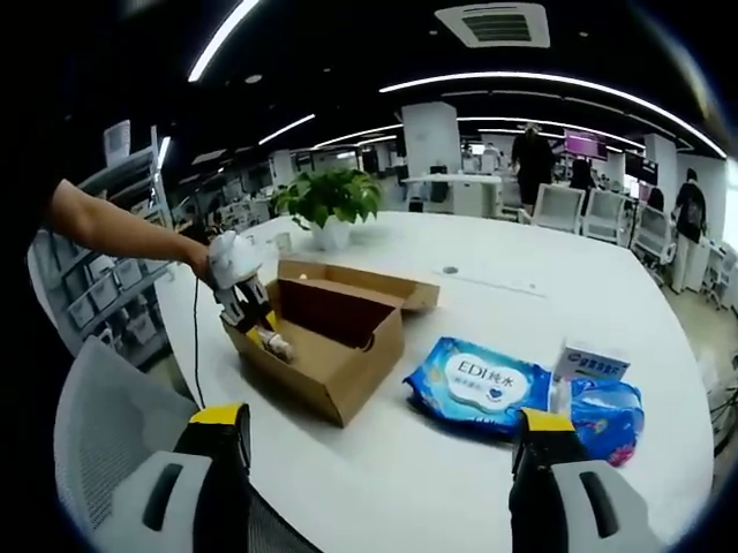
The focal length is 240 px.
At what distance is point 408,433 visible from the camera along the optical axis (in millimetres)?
255

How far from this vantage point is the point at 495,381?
0.851 feet

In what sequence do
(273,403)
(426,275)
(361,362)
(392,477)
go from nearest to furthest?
(392,477) < (361,362) < (273,403) < (426,275)

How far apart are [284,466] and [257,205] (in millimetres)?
6329

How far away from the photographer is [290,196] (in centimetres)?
72.8

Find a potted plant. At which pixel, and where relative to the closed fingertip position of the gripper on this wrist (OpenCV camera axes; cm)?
(329,207), offset (-17.4, -33.2, 59.9)

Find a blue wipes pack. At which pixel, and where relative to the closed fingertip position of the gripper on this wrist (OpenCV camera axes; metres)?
(479, 380), offset (0.108, 0.048, 0.139)

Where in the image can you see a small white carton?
(590, 366)

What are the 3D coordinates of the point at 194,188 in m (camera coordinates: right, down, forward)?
(-4.582, -2.636, 4.276)

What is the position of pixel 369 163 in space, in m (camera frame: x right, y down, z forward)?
(-0.273, -3.288, 5.435)

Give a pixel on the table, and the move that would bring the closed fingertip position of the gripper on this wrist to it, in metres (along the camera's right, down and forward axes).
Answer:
(462, 484), offset (0.074, 0.142, 0.059)

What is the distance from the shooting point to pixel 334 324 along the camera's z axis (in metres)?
0.42

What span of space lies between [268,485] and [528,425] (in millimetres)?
283

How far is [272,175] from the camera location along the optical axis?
210.19 inches

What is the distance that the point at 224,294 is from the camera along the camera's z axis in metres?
0.32

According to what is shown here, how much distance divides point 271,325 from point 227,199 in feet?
20.74

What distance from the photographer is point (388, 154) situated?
530.2 centimetres

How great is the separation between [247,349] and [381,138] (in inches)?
244.36

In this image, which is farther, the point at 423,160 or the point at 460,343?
the point at 423,160

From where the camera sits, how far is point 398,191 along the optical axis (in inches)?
188.15

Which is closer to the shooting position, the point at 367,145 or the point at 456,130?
the point at 456,130
